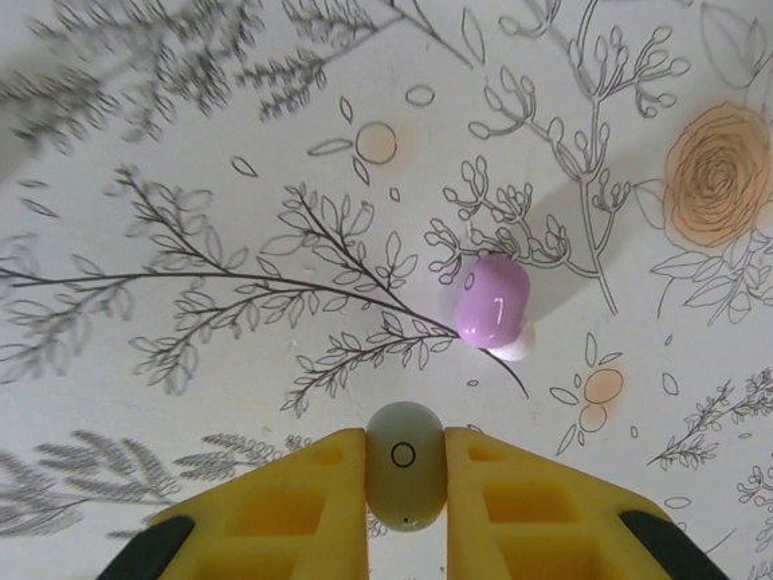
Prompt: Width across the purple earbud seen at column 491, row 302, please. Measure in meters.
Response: 0.015 meters

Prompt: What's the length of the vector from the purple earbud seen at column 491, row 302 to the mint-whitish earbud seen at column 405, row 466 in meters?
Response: 0.043 meters

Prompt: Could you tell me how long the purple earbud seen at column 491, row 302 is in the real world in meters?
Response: 0.022 meters

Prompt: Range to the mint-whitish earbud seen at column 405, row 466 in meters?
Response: 0.085 meters

